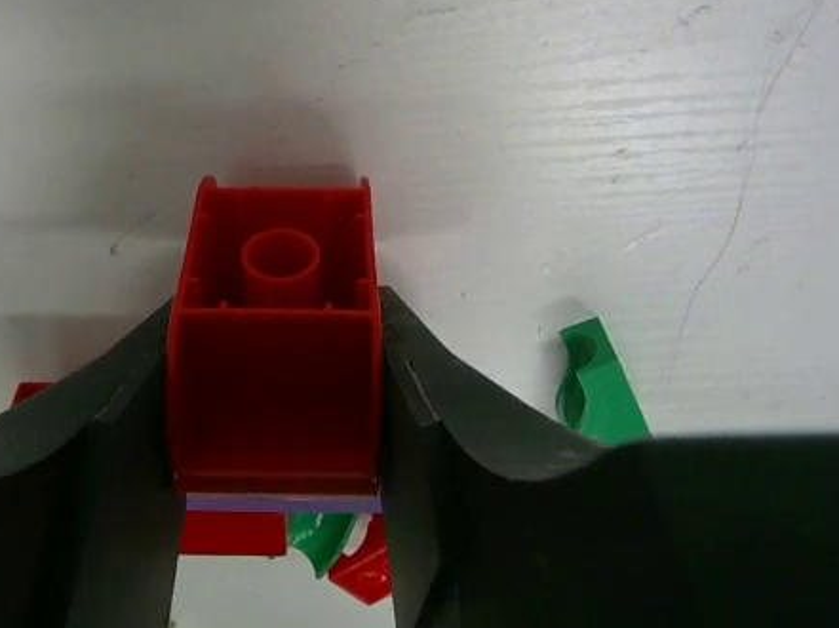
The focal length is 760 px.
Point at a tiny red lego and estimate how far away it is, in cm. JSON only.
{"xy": [276, 353], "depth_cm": 11.7}
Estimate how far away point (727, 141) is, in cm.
15.3
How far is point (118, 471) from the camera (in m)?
0.084
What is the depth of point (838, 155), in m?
0.153
